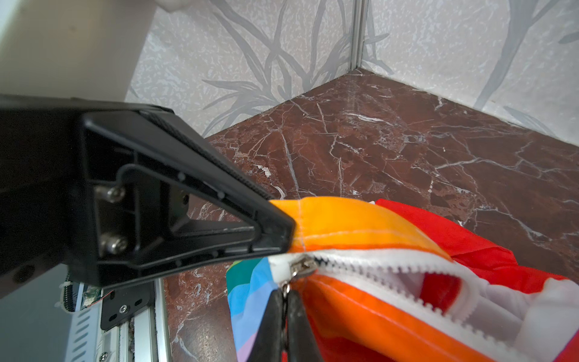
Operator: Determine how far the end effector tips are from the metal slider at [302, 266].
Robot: 20 millimeters
